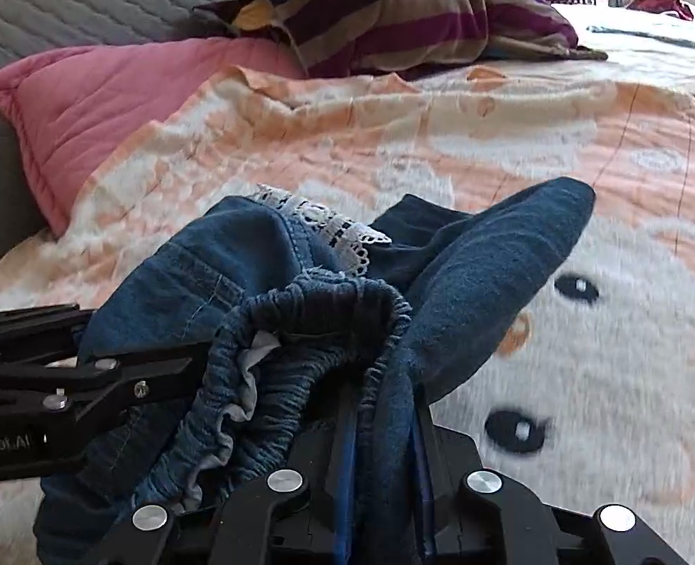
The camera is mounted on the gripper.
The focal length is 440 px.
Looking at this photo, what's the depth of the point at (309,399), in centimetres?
12.5

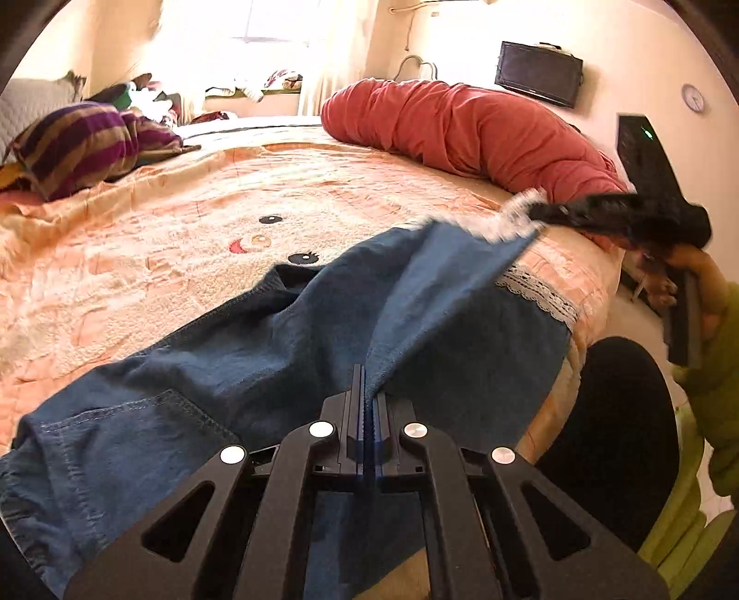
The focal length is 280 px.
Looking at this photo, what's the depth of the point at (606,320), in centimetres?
32.5

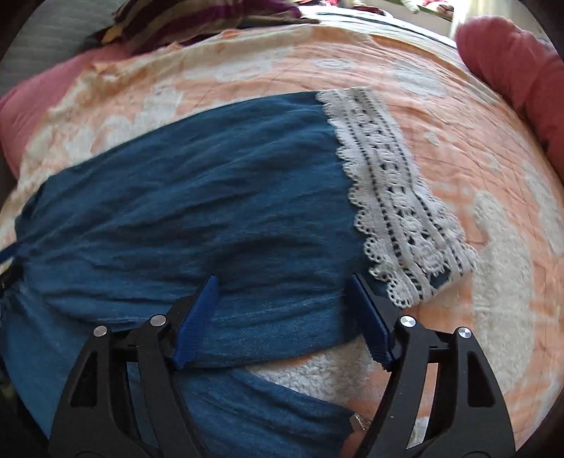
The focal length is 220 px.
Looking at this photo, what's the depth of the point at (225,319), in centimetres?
9.8

